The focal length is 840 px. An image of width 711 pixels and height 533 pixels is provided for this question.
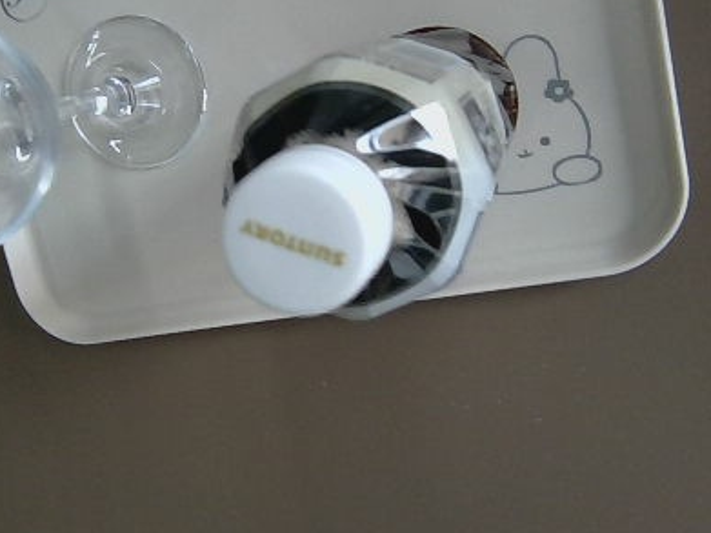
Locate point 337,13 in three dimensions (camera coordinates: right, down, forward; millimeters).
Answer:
(-7, -106, 348)

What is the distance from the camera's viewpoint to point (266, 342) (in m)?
0.401

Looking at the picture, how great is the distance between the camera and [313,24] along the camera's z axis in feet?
1.152

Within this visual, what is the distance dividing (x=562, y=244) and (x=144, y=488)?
0.248 m

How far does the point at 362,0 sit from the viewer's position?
344 millimetres

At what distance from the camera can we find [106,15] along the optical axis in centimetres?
36.9

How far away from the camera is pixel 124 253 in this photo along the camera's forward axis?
1.317 feet

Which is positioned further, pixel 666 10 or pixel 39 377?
pixel 39 377

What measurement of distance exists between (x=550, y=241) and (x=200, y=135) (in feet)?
0.522

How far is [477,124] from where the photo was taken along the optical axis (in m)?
0.195

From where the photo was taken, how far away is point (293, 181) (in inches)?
5.87

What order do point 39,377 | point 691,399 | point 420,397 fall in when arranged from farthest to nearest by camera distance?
point 39,377, point 420,397, point 691,399

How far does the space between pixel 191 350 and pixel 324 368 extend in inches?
2.65

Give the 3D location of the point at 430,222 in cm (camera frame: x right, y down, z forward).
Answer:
(1.5, -0.9, 17.7)

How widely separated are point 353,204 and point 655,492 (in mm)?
288

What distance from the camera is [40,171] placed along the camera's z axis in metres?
0.248

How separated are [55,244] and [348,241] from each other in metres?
0.297

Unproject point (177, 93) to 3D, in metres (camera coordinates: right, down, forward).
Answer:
(-0.080, -0.078, 0.370)

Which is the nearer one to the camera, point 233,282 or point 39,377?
point 233,282

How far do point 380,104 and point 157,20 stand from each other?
0.738ft

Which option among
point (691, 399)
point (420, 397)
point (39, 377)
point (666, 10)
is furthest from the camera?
point (39, 377)

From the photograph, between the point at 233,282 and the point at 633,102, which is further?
the point at 233,282

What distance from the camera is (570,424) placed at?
38.2 cm
